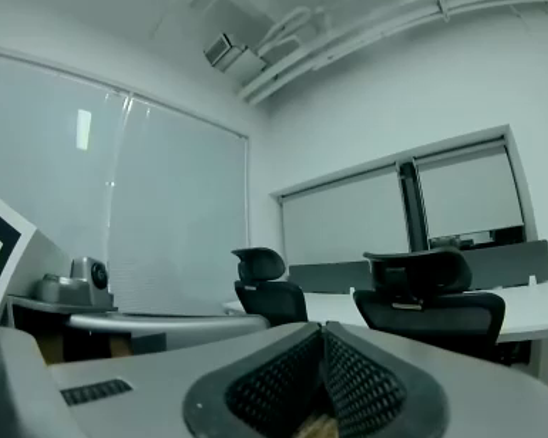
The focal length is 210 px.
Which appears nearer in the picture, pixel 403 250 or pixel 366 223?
pixel 403 250

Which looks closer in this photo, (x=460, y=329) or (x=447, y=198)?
(x=460, y=329)

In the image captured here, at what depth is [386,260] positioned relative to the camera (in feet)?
1.74

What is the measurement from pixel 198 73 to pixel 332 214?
6.144 ft

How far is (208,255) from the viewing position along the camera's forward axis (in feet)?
5.74

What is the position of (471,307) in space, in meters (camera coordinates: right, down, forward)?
(0.488, 0.235, 0.375)

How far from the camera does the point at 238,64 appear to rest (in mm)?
1972

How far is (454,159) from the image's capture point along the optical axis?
3.758 ft

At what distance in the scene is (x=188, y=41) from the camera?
1.83 meters

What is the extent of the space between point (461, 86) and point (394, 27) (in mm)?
697

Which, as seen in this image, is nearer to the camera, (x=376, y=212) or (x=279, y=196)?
(x=376, y=212)

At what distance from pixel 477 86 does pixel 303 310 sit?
1773 millimetres

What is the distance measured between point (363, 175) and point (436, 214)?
0.66 metres

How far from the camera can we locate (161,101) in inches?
64.08

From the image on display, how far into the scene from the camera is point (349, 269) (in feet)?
4.77

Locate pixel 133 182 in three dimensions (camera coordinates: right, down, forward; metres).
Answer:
(-1.002, -0.249, 1.456)

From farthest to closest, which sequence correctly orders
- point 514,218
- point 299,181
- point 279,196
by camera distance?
point 279,196 > point 299,181 > point 514,218

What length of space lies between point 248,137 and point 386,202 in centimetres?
150.9

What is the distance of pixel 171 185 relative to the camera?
1.65 metres

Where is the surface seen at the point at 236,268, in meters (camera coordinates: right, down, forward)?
(-0.328, 0.424, 1.888)

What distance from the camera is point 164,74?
166.9 cm

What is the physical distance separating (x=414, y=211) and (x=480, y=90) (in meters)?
1.00

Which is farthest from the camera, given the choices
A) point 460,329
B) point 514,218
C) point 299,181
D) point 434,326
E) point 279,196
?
point 279,196
